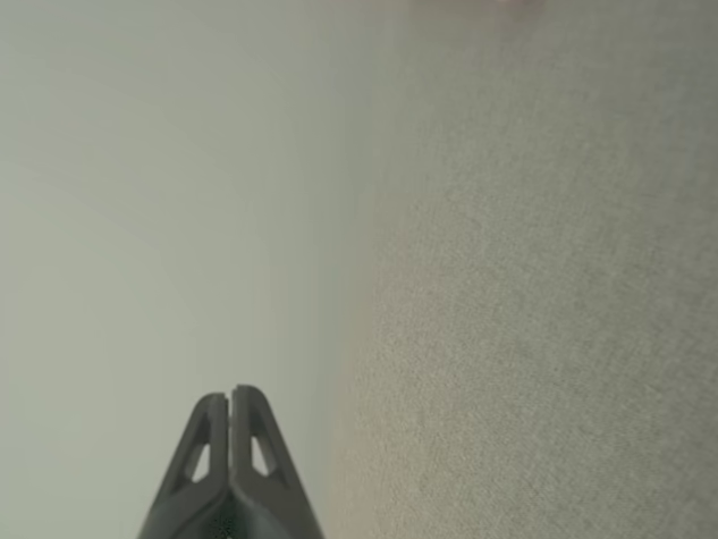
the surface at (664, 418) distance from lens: 0.162 m
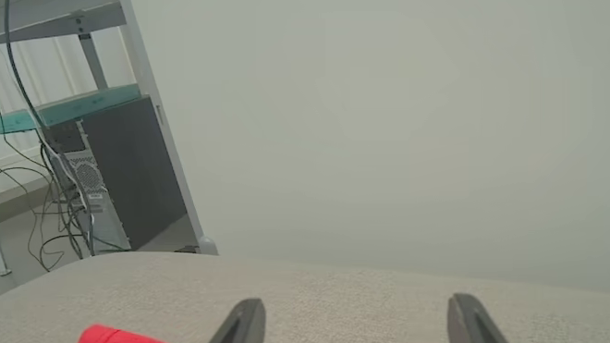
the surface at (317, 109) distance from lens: 0.731 m
